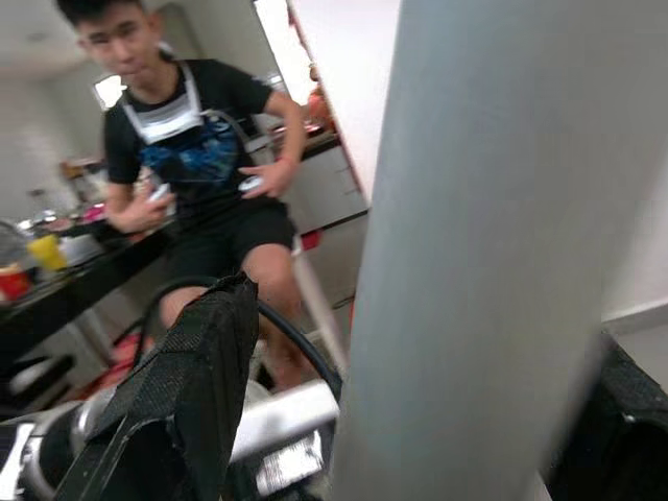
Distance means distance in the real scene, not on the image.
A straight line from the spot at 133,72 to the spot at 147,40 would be 3.3 inches long.
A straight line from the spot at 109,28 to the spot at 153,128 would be 10.1 inches long.
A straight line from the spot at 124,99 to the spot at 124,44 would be 7.5 inches long.
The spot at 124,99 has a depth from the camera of 43.6 inches.
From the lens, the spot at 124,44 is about 37.4 inches away.
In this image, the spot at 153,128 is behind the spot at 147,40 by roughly 5.9 inches.
